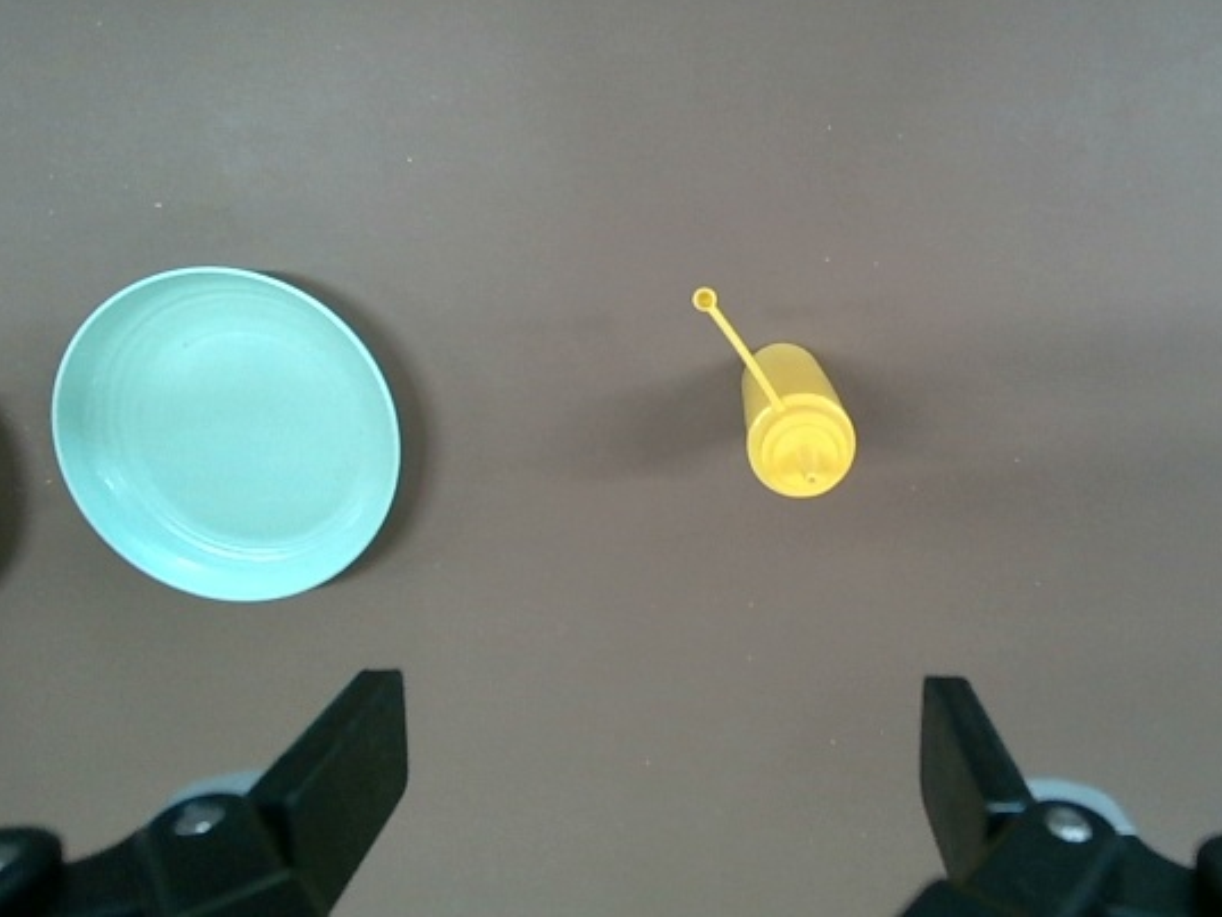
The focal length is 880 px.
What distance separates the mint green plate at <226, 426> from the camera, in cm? I'd estimate 52.2 cm.
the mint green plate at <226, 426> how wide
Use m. About 0.196 m, judging by the image.
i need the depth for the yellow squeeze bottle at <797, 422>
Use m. 0.376 m or so.
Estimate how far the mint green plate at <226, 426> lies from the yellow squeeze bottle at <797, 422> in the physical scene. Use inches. Estimated: 14.2 in.
